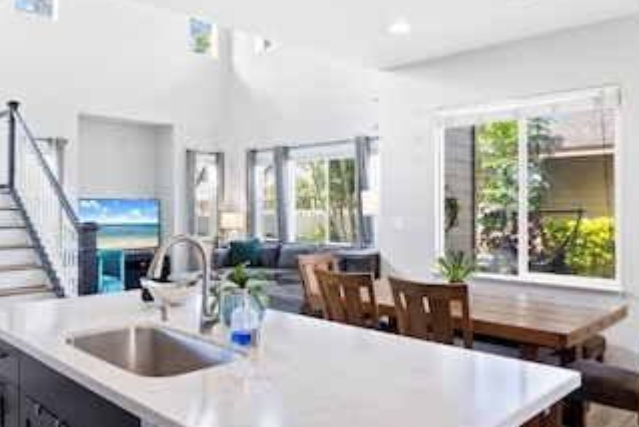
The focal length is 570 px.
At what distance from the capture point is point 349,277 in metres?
3.18

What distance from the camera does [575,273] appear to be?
4357 mm

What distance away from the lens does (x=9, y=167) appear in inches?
232

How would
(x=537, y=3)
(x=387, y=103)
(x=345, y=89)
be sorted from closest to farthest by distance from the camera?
(x=537, y=3) → (x=387, y=103) → (x=345, y=89)

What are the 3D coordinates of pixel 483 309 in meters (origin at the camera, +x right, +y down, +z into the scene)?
(0.96, 0.57, 3.45)

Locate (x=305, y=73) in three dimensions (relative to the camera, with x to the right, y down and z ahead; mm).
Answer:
(-213, -1865, 7512)

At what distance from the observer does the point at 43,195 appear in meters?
5.28

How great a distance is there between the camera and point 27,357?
1903 millimetres

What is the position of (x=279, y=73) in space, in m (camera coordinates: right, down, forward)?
(-0.59, -1.96, 7.86)

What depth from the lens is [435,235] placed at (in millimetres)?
5043

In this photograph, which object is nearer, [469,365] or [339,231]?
[469,365]

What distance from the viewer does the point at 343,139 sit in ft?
23.5

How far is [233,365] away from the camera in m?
1.61

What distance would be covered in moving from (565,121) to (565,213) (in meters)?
0.69

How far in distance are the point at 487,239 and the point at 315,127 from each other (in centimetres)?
328

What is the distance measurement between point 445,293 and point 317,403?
5.62 feet

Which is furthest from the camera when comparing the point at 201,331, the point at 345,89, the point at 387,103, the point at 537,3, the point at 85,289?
the point at 345,89

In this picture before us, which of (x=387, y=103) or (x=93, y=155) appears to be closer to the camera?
(x=387, y=103)

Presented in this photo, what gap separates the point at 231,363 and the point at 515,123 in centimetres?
370

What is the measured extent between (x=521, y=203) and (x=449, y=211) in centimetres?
63

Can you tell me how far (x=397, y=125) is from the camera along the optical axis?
528cm

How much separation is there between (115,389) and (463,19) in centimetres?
351

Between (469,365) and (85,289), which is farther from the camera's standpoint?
(85,289)
